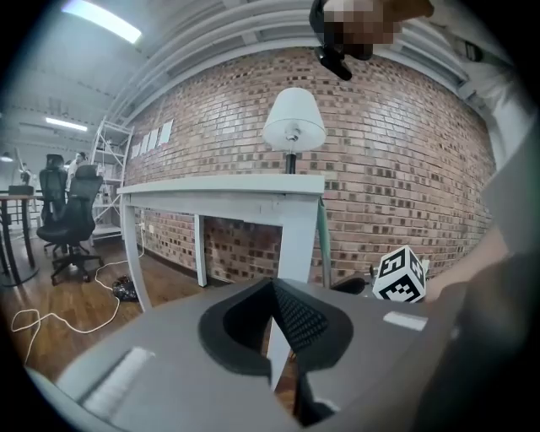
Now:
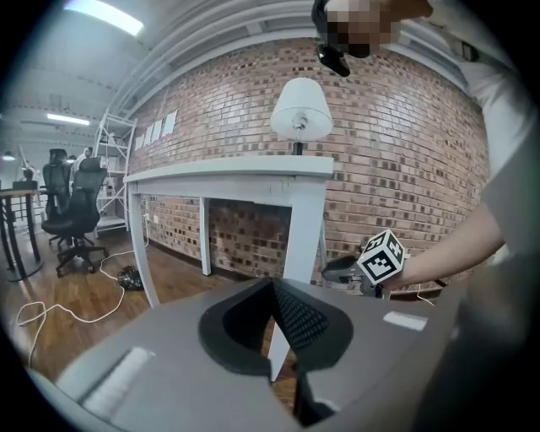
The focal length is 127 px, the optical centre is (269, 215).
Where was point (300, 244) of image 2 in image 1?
[292, 264]
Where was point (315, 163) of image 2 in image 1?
[305, 181]
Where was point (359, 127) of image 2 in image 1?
[352, 135]
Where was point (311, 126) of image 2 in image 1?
[304, 136]
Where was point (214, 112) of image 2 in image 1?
[209, 122]
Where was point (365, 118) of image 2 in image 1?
[359, 126]
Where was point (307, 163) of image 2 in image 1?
[297, 182]
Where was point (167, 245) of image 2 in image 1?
[162, 255]
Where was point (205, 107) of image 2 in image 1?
[200, 117]
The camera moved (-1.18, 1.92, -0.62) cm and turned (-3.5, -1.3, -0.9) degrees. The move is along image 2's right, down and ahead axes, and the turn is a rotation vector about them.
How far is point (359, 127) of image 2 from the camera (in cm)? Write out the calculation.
Match in image 1: (352, 135)
Lens distortion: too large to triangulate
Estimated depth ≈ 62.6 cm
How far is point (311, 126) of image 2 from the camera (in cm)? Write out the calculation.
Match in image 1: (304, 136)
Lens distortion: too large to triangulate
Estimated depth ≈ 37.1 cm
